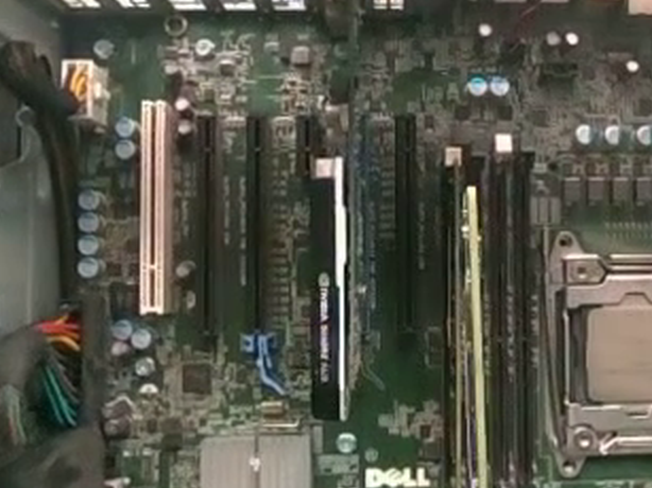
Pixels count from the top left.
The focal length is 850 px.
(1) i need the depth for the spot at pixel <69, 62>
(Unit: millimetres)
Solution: 339
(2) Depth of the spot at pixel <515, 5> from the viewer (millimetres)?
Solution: 346
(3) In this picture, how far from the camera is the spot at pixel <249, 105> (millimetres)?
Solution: 359
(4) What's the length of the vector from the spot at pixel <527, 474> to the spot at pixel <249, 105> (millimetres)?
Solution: 193
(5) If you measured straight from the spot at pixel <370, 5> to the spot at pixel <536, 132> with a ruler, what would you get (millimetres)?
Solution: 87
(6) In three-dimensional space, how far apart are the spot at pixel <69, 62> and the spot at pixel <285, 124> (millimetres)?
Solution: 87
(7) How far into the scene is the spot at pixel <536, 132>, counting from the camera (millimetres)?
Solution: 351
